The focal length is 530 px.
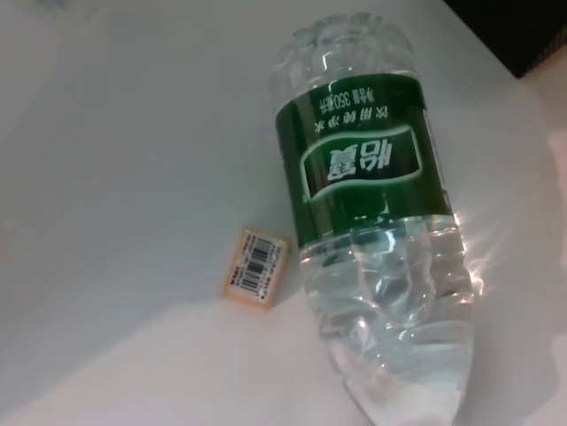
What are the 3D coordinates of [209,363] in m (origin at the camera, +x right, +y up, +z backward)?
(-0.033, -0.062, -0.224)

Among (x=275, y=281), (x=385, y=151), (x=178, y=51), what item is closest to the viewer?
(x=385, y=151)

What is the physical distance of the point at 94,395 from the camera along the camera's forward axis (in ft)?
0.728

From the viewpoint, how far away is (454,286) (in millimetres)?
182

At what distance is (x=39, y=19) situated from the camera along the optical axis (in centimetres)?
26.3

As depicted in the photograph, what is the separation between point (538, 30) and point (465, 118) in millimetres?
45

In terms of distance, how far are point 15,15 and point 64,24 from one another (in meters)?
0.025

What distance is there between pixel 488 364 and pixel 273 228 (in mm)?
105

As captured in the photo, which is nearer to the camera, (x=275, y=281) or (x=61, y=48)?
(x=275, y=281)

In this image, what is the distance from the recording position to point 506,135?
0.244m

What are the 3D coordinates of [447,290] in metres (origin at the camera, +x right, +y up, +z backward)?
(0.053, -0.025, -0.180)

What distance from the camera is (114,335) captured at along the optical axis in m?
0.227

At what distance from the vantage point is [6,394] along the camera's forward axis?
0.730 feet

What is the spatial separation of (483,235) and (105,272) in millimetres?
164

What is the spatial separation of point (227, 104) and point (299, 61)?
0.062 metres

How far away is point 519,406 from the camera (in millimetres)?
218

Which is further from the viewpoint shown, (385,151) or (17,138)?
(17,138)

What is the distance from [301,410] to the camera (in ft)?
0.717

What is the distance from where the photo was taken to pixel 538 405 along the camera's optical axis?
21.8 cm

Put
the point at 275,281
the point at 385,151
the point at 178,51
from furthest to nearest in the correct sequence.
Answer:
the point at 178,51 → the point at 275,281 → the point at 385,151

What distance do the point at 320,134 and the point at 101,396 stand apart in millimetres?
139

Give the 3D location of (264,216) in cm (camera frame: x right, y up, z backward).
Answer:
(-1.1, -0.1, -23.8)

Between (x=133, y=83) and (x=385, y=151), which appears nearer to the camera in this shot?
(x=385, y=151)
